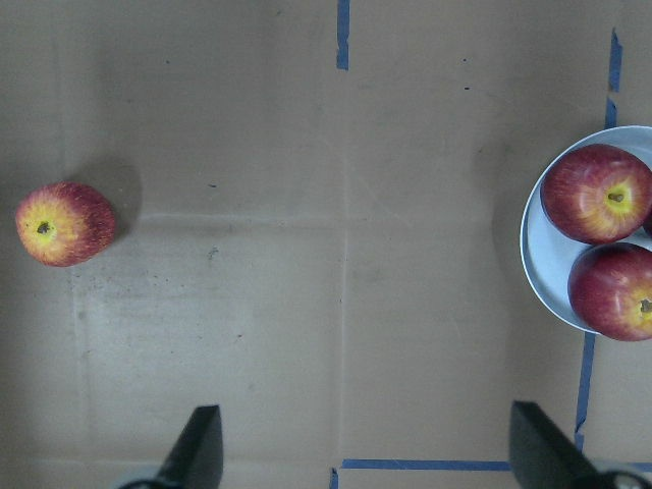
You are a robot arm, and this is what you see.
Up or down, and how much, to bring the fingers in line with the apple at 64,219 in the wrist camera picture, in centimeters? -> Up: 5.4 centimetres
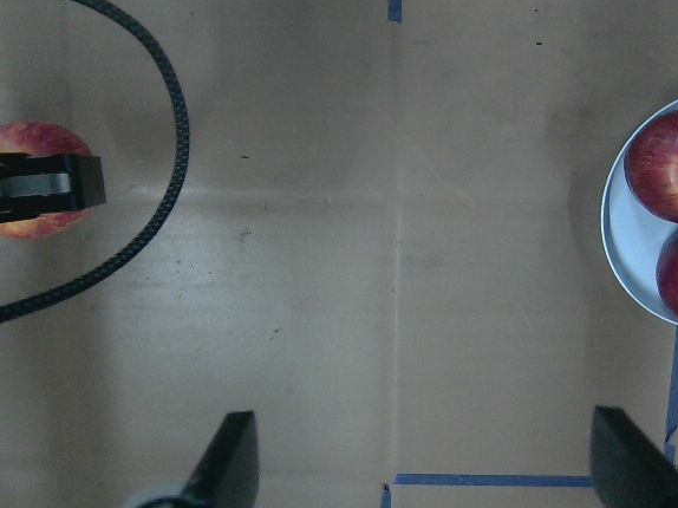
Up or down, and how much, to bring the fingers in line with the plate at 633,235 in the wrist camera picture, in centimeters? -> Up: 2.0 centimetres
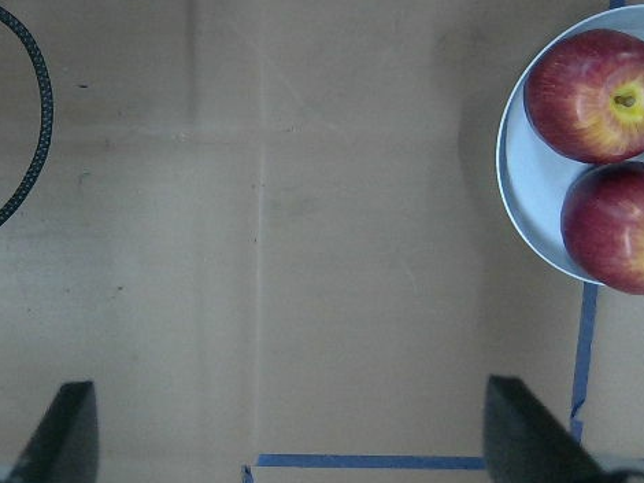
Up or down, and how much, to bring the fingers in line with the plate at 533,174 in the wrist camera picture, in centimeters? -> Up: 2.2 centimetres
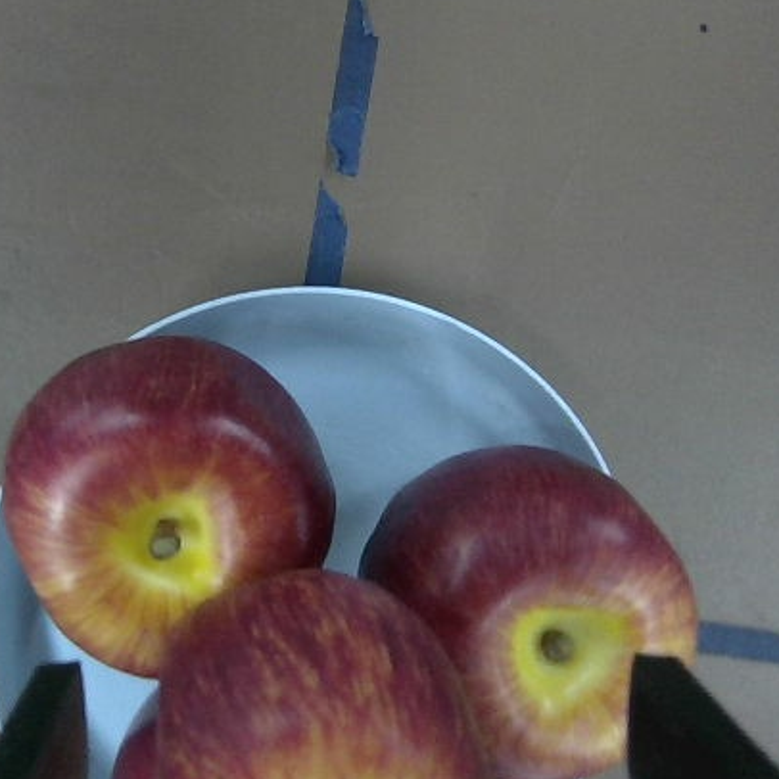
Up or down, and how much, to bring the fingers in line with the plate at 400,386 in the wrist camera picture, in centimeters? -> Up: 4.0 centimetres
